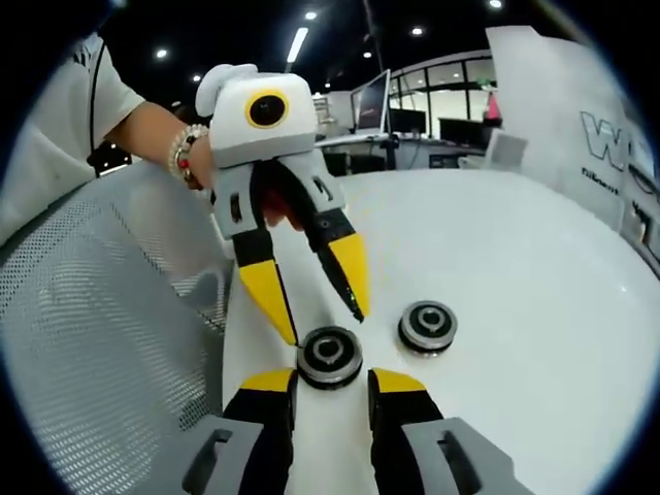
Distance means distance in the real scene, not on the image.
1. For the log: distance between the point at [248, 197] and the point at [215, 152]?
4.1 cm
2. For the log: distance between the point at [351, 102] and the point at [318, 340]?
551.8 cm
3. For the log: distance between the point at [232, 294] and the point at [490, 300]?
25.8 cm
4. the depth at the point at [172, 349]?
13.6 cm
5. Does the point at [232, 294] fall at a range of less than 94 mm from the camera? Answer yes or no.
no
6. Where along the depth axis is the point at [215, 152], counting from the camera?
11.6 cm
